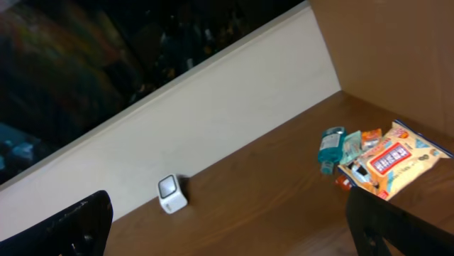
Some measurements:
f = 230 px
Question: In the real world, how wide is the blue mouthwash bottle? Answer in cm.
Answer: 6.4 centimeters

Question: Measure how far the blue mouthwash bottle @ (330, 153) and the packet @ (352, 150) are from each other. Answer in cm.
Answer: 6.0 centimeters

